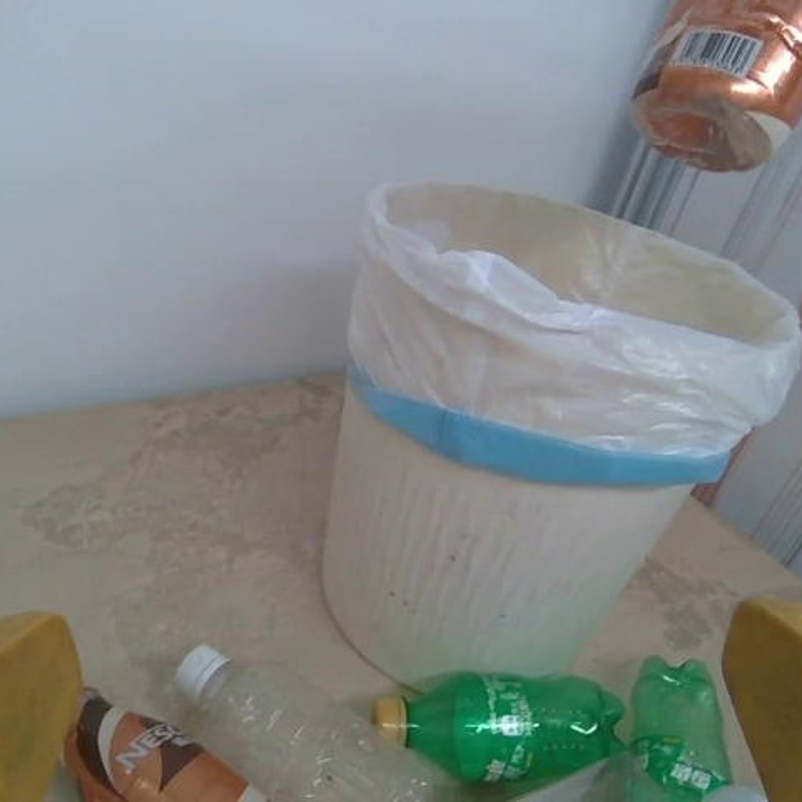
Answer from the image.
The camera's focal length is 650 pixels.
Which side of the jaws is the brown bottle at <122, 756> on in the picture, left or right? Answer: left
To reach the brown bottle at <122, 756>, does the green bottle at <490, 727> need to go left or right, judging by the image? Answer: left
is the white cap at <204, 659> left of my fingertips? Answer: Yes
